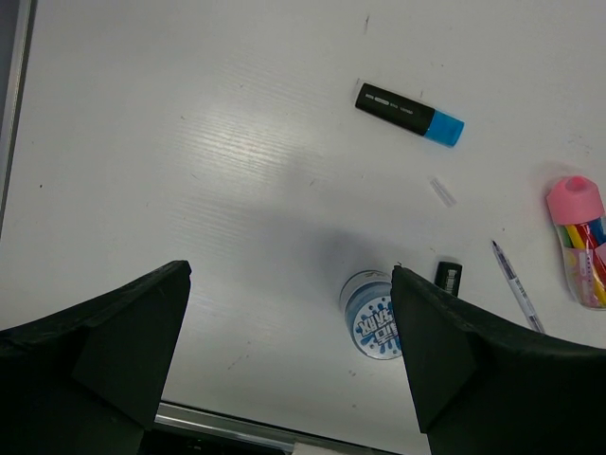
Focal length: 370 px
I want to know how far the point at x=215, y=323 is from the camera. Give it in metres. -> Roughly 0.394 metres
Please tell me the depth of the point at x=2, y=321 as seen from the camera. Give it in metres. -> Roughly 0.387 metres
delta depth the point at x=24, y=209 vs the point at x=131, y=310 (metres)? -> Roughly 0.267 metres
